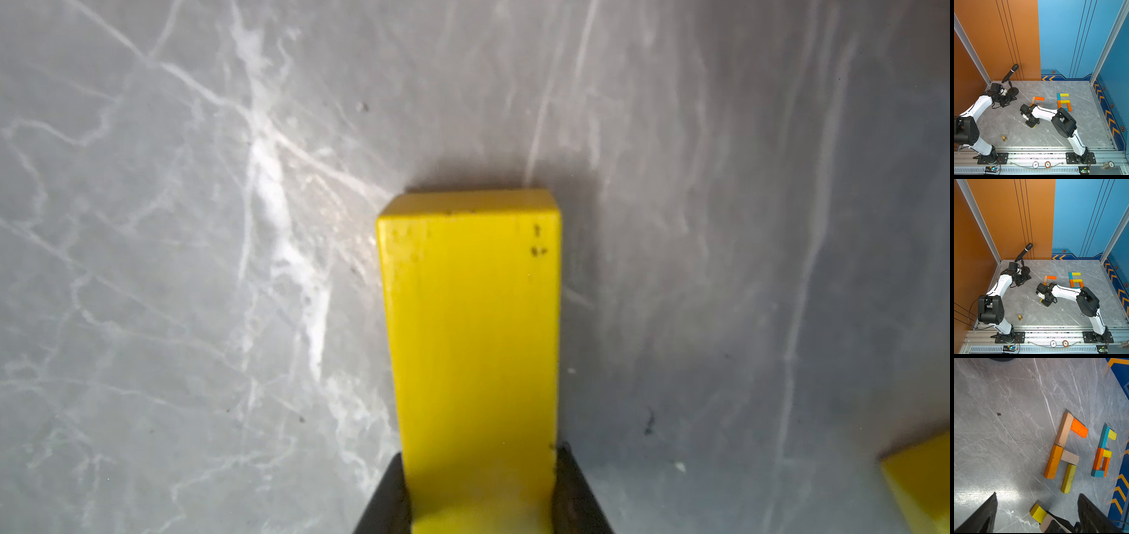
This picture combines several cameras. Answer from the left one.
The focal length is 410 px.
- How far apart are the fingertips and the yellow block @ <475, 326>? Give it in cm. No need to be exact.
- The fingertips are 5 centimetres from the yellow block @ <475, 326>.
